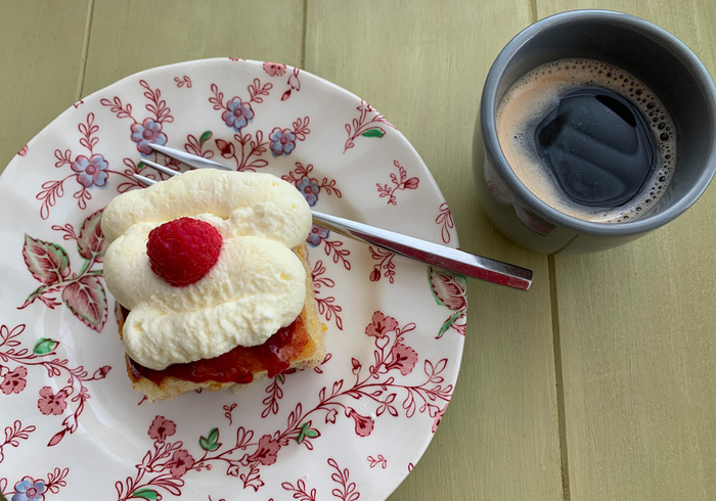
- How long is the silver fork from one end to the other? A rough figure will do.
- 15 centimetres.
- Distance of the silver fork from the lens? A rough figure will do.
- 29 centimetres.
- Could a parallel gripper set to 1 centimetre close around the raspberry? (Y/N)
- N.
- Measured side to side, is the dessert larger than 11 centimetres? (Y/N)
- N.
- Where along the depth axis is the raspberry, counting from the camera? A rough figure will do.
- 25 centimetres.
